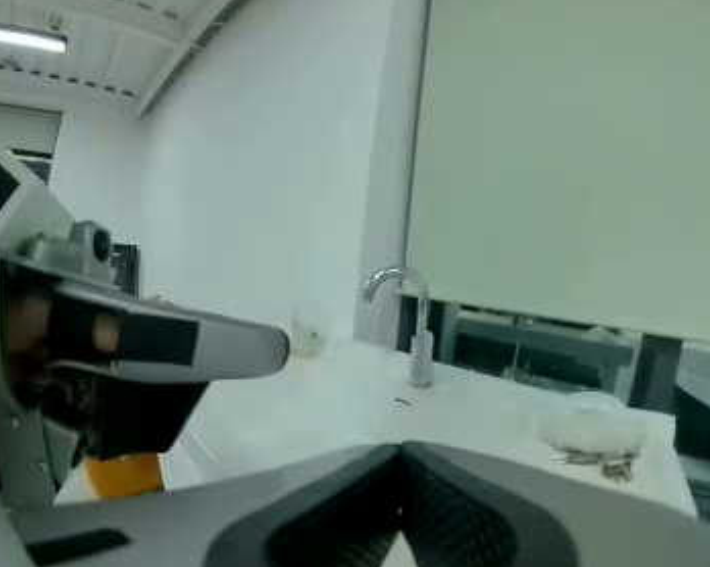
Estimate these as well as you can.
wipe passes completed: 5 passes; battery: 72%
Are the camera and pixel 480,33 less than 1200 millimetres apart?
Yep
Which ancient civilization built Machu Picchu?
Machu Picchu was built by the Inca.
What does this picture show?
It shows a robot gripper and another robotic arm near a white counter with a silver faucet, in a bright room.
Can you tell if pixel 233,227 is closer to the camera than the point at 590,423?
Nope
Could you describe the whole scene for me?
A robot's gripper reaches over a white countertop that has a curved silver faucet and a pale rounded object with small metallic items beside it. Another robotic arm with dark and grey parts comes in from the left. Behind the counter are a white wall and a large window mostly covered by a pale blind.
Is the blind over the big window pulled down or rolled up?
The blind is pulled most of the way down, leaving a gap at the bottom.
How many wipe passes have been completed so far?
5 passes have been completed.
